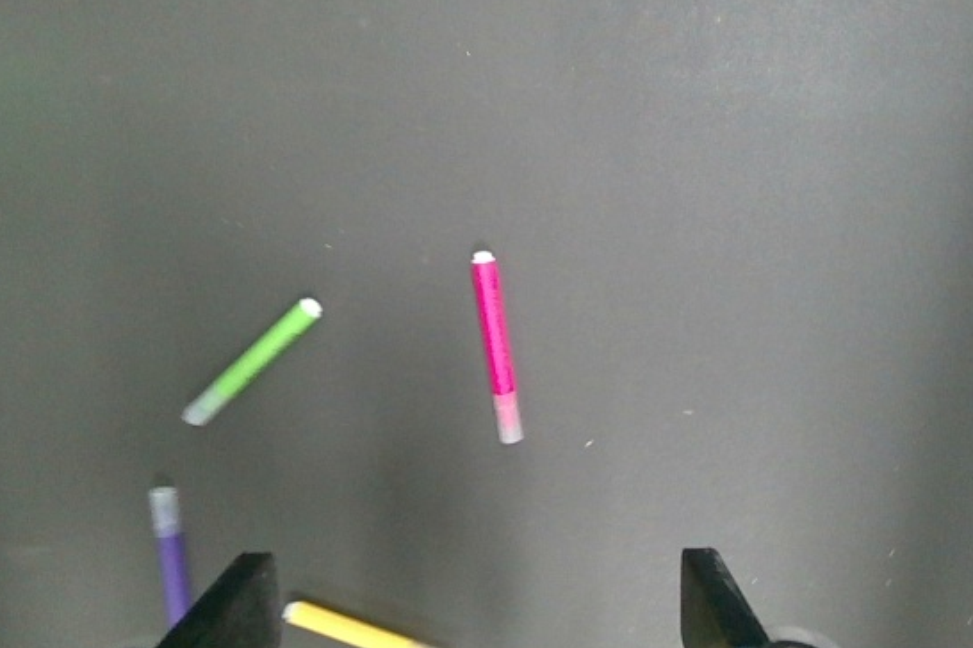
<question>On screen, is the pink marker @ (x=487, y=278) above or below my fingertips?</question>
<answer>Above.</answer>
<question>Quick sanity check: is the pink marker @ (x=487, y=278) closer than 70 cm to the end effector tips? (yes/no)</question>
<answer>Yes.</answer>
